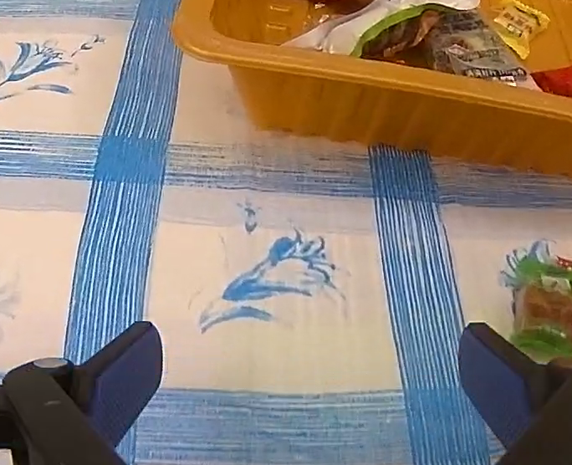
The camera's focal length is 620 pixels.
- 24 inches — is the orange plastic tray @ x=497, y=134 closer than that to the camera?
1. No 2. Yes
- 2.
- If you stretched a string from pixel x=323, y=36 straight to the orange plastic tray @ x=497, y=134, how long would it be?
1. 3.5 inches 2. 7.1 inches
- 1.
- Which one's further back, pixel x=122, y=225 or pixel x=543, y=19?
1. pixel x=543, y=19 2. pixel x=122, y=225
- 1.
